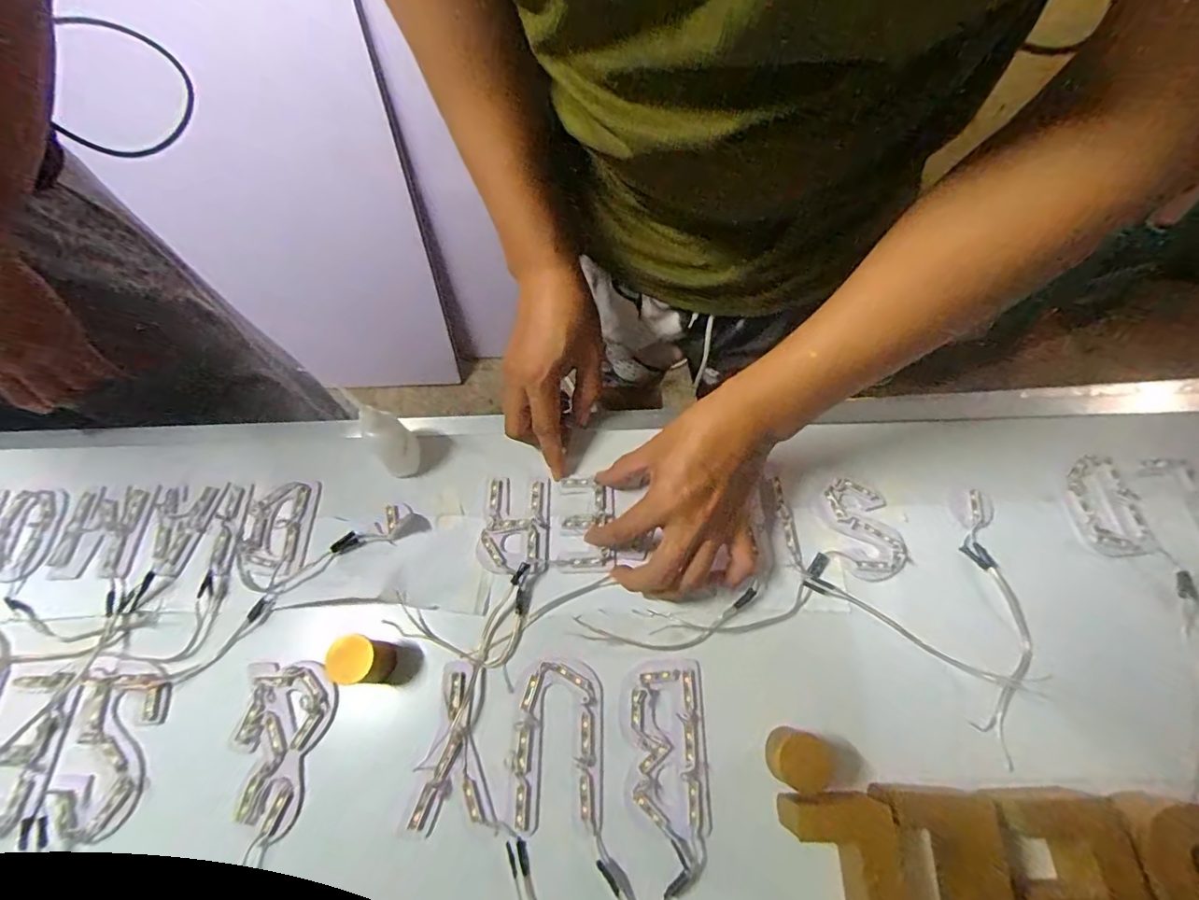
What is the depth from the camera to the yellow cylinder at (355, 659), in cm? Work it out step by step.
Edge pixels: (324, 659), (396, 659)
True span across the line of sight: about 5.3 cm
Apparent span = 396 - 324 = 72 px
Focal length: about 530 px
Depth = focal length * true span / apparent span = 530 * 5.3 / 72 = 39.0 cm
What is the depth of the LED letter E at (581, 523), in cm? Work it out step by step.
Edge pixels: (584, 478), (584, 571)
True span across the line of sight: about 7.6 cm
Apparent span = 571 - 478 = 93 px
Depth = focal length * true span / apparent span = 530 * 7.6 / 93 = 43.3 cm
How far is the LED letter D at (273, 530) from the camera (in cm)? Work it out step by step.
Edge pixels: (288, 482), (261, 591)
True span across the line of sight: about 9.4 cm
Apparent span = sqrt((288 - 261)^2 + (591 - 482)^2) = 112 px
Depth = focal length * true span / apparent span = 530 * 9.4 / 112 = 44.5 cm
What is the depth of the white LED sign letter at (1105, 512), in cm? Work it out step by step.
Edge pixels: (1084, 455), (1127, 557)
True span across the line of sight: about 8.7 cm
Apparent span = sqrt((1127 - 1084)^2 + (557 - 455)^2) = 111 px
Depth = focal length * true span / apparent span = 530 * 8.7 / 111 = 41.5 cm
